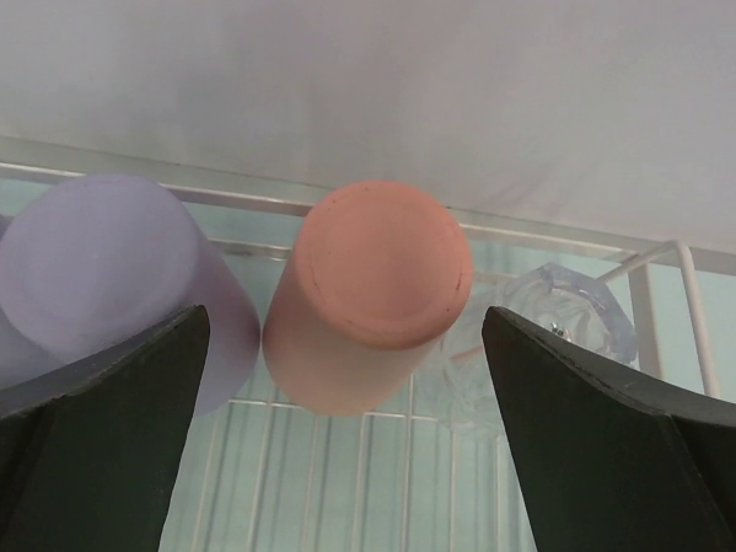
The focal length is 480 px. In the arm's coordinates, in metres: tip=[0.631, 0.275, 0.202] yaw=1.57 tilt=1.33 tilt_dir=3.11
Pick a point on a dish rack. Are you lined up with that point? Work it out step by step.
Dish rack: pixel (278, 481)
Where the gripper would land if it went straight down: (344, 317)
Gap right in the picture ≈ -0.023 m
Gap up in the picture ≈ -0.045 m
Picture right, in the arm's axes = (cos(yaw), sin(yaw)) = (cos(1.57), sin(1.57)) = (0.001, 1.000)
Picture up, in the arm's axes = (-sin(yaw), cos(yaw)) = (-1.000, 0.001)
Move = gap right × picture right + gap up × picture up = -0.023 × (0.001, 1.000) + (-0.045) × (-1.000, 0.001) = (0.045, -0.023) m
Goal = tip + move = (0.631, 0.275) + (0.045, -0.023) = (0.676, 0.252) m
Distance to move = √(0.045² + (-0.023)²) = 0.051 m
Lined up (within 0.02 m)? 0.051 ≥ 0.02, so no
